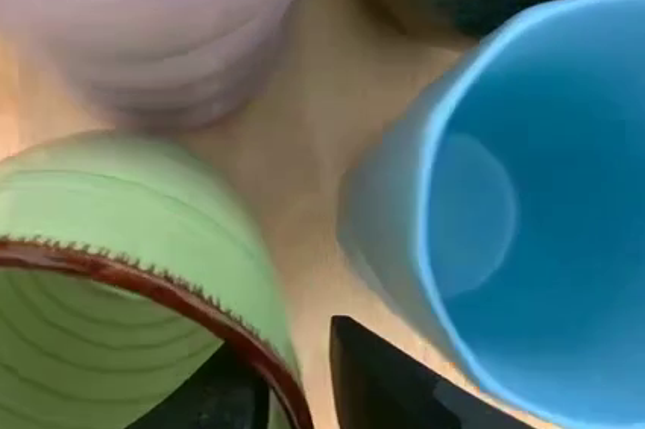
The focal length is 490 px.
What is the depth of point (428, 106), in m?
0.098
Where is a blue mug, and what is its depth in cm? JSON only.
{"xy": [542, 211], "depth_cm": 16.7}
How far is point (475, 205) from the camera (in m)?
0.183
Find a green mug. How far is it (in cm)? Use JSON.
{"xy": [20, 320], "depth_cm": 14.5}
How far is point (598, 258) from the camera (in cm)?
13.6
